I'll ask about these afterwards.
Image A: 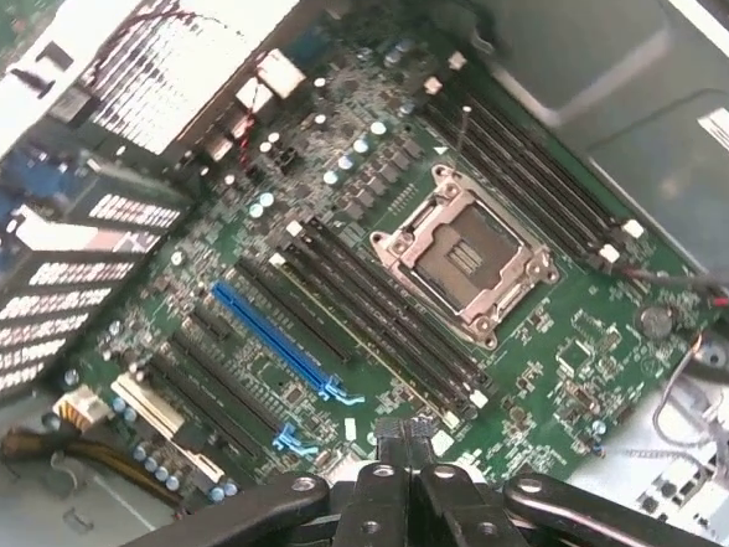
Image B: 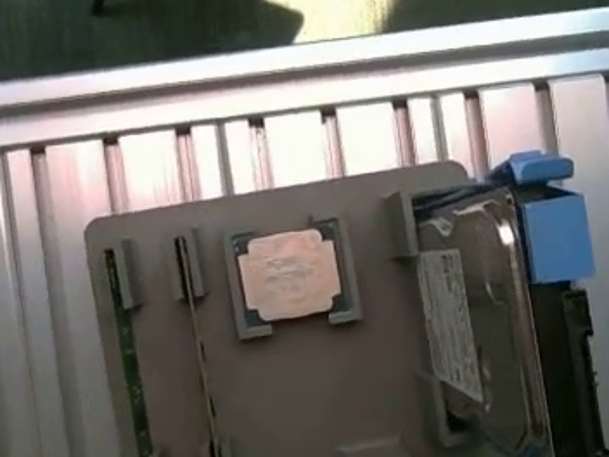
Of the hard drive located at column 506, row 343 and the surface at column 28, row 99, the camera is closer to the hard drive located at column 506, row 343.
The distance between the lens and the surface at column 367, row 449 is 355 mm.
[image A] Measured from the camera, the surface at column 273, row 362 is 304 mm away.
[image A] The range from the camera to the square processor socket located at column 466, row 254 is 299 mm.
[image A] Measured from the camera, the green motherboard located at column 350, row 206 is 293 mm away.
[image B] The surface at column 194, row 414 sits 351 mm from the camera.
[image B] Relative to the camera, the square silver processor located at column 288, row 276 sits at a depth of 347 mm.
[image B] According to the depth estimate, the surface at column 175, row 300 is 354 mm from the camera.
